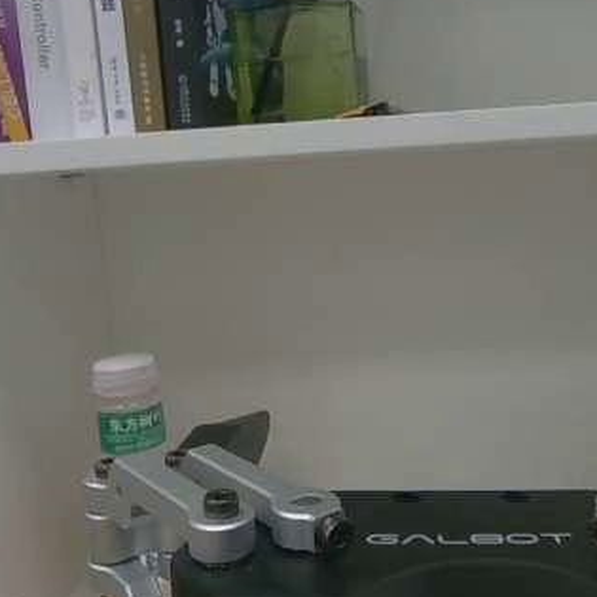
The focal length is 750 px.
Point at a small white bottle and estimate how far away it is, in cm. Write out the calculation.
Location: (124, 381)
Edge pixels: (97, 408), (159, 400)
Apparent size = sqrt((159 - 97)^2 + (408 - 400)^2) = 63 px
Real size: about 3.8 cm
Distance = focal length * real size / apparent size = 750 * 3.8 / 63 = 45.2 cm
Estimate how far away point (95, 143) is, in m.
0.435
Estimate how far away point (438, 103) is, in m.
0.650
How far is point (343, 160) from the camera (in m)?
0.659
